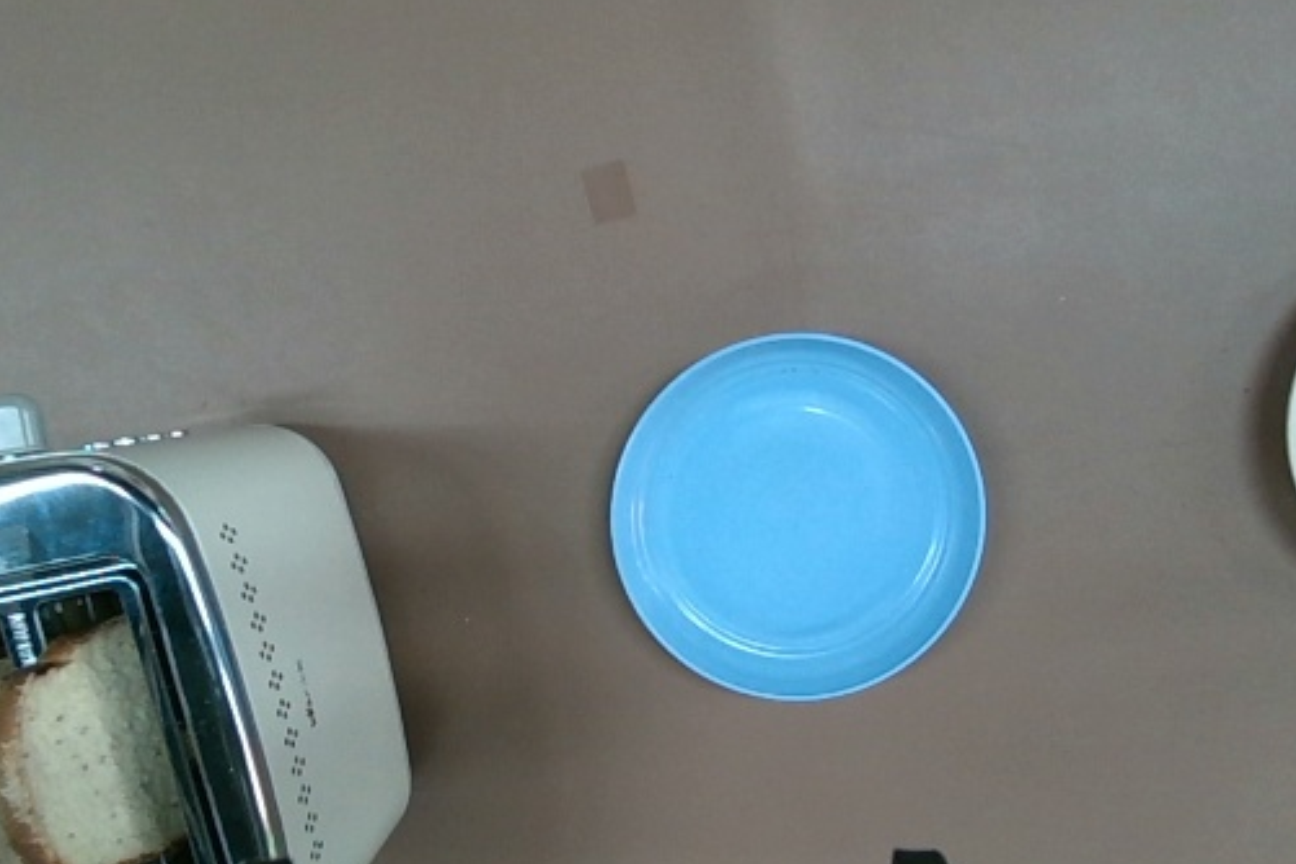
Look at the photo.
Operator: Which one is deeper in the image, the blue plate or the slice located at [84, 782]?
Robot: The blue plate
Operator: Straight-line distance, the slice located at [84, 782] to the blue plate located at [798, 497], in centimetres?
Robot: 35.6 centimeters
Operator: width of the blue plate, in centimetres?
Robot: 19.9 centimeters
